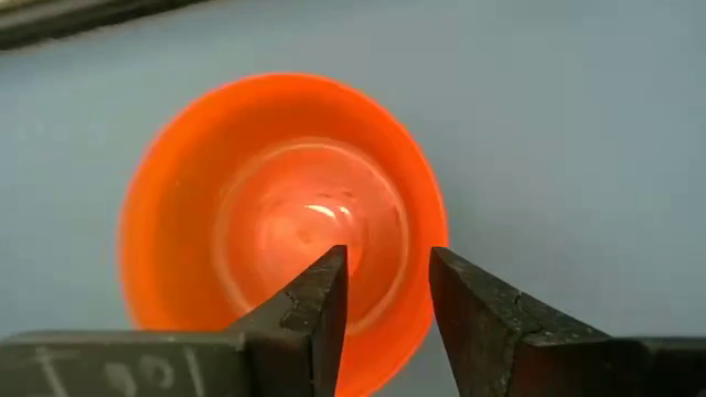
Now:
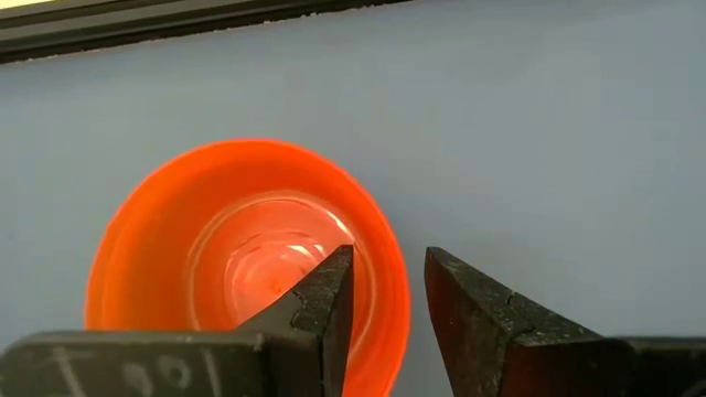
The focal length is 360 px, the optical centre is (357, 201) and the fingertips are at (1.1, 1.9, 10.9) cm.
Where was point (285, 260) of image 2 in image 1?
[316, 216]
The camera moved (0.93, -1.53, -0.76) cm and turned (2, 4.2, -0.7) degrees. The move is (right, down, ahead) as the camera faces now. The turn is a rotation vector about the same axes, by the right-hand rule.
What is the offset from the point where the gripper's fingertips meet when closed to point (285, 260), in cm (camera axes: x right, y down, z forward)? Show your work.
Match in image 1: (316, 216)
Lens distortion: small
Without the rotation = (316, 216) rotated by (-2, -4.2, 0.7) degrees = (289, 228)
Shift in y = 228 - 260 = -32 px
Pixels from centre = 228 - 201 = 27 px
Depth = (focal length * move down - pixels from centre * move ahead) / shift = (360 * (-1.53) - 27 * (-0.76)) / (-32) = (-550.8 - (-20.52)) / (-32) = -530.28 / (-32) = 16.6 cm
Right of the camera = (x - centre x) * depth / focal length = (285 - 357) * 16.6 / 360 = -3.3 cm
Down from the camera = (y - centre y) * depth / focal length = (260 - 201) * 16.6 / 360 = 2.7 cm
From the fingertips = (right, down, depth) - fingertips = (-3.3, 2.7, 16.6) - (1.1, 1.9, 10.9) = (-4.4, 0.8, 5.7) cm
Between the fingers? no
